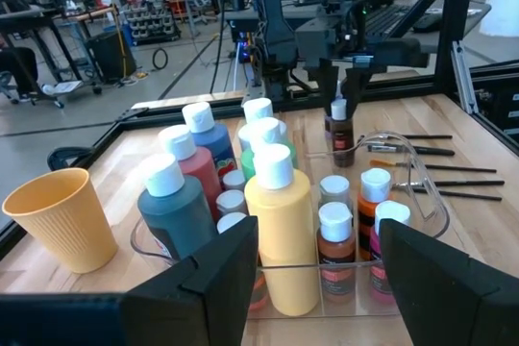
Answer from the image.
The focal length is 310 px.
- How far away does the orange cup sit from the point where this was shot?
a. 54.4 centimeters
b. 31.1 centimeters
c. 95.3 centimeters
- b.
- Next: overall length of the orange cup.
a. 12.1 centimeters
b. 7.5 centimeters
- a.
